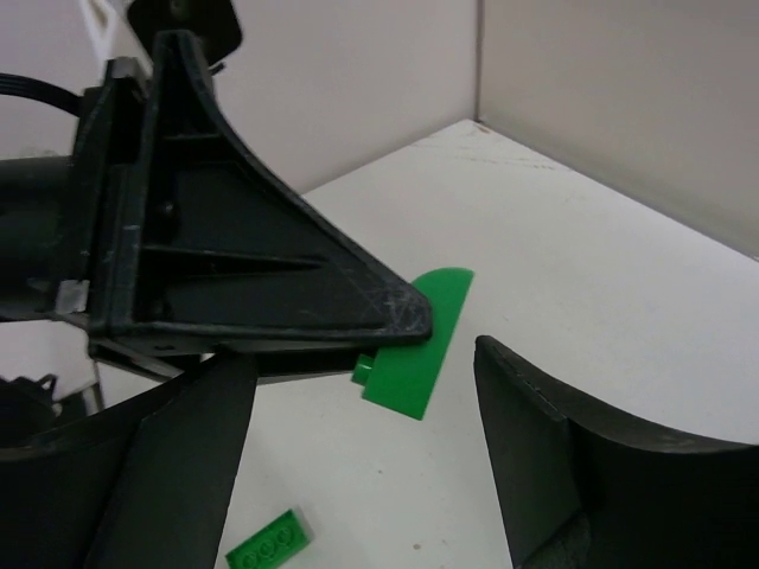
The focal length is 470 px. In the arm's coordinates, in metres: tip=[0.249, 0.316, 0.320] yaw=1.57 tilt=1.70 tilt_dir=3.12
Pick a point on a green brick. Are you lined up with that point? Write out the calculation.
Green brick: at (282, 538)
Where the gripper would land, going straight down: (365, 348)
Offset right in the picture: about -0.119 m
Offset up in the picture: about 0.049 m (measured parallel to the ground, though from here the point appears below the landing spot)
Picture right, in the arm's axes = (cos(yaw), sin(yaw)) = (cos(1.57), sin(1.57)) = (0.001, 1.000)
Picture up, in the arm's axes = (-sin(yaw), cos(yaw)) = (-1.000, 0.001)
Move = offset right * picture right + offset up * picture up = -0.119 * (0.001, 1.000) + 0.049 * (-1.000, 0.001) = (-0.049, -0.119) m
Target = tip + move = (0.249, 0.316) + (-0.049, -0.119) = (0.200, 0.197) m
Distance to move = sqrt((-0.049)^2 + (-0.119)^2) = 0.129 m
Lined up (within 0.02 m)? 0.129 >= 0.02, so no
